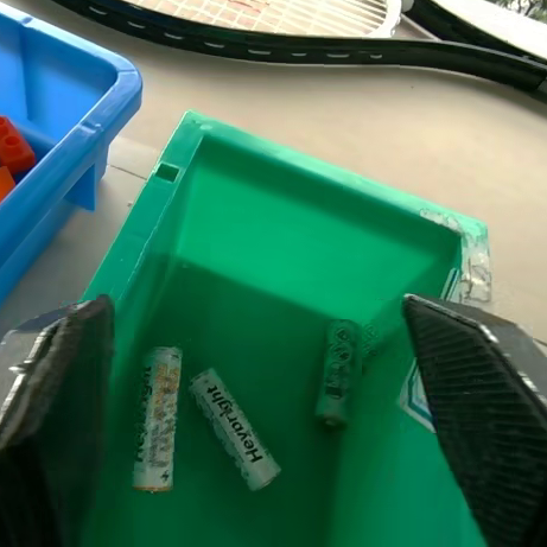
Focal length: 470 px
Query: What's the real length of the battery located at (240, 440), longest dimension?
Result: 49 mm.
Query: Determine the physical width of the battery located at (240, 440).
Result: 14 mm.
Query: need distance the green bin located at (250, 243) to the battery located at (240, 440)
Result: 83 mm.
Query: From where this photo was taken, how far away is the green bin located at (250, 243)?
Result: 211 mm.
